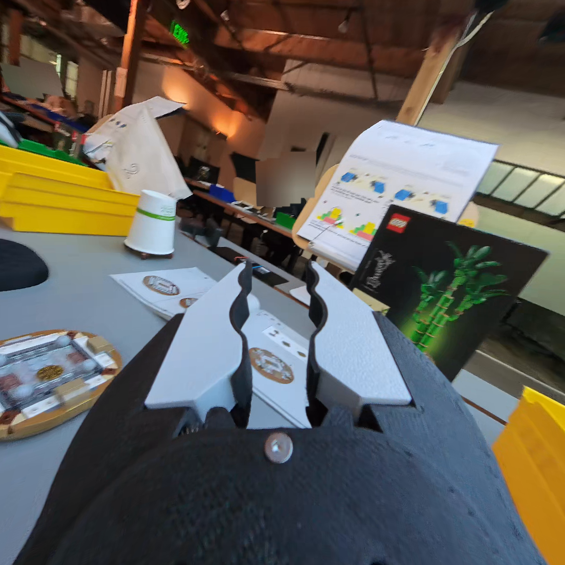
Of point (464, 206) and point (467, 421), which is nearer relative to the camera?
point (467, 421)

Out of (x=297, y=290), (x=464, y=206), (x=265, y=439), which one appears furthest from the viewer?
(x=297, y=290)

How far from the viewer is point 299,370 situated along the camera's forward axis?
34.0cm

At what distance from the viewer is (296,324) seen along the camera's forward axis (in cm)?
46.7

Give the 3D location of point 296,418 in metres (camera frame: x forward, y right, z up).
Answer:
(0.262, 0.015, -0.150)

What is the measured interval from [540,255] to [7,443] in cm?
50.8

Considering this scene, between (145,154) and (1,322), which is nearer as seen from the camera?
(1,322)

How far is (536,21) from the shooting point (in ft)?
7.922

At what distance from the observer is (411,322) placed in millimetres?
349

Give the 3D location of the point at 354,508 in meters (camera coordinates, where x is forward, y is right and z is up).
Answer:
(0.042, 0.013, -0.040)

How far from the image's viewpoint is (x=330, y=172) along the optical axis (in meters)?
0.584

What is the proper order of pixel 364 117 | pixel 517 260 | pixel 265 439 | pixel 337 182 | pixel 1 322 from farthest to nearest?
1. pixel 364 117
2. pixel 337 182
3. pixel 517 260
4. pixel 1 322
5. pixel 265 439

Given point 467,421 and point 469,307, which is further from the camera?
point 469,307

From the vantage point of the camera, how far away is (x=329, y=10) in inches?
129.46

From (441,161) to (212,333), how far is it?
62.2 cm

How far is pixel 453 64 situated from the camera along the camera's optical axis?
269.9 cm

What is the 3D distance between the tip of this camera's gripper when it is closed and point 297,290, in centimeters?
49.0

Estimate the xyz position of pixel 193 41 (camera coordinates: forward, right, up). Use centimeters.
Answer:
(459.6, -173.2, 467.0)

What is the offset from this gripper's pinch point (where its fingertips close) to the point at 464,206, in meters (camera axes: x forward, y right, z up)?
(0.311, 0.357, 0.136)

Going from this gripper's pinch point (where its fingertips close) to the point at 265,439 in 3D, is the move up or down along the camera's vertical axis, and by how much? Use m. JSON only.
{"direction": "down", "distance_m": 0.047}

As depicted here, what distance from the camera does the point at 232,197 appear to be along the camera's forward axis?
249.9 centimetres

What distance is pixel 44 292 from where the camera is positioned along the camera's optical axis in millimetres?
296

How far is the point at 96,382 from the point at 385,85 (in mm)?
5358

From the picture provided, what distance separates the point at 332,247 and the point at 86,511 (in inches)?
20.80

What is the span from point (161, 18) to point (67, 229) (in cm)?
605.2

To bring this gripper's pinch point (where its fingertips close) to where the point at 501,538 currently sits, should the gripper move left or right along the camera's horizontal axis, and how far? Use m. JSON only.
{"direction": "right", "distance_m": 0.040}

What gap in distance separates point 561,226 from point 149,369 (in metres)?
5.166
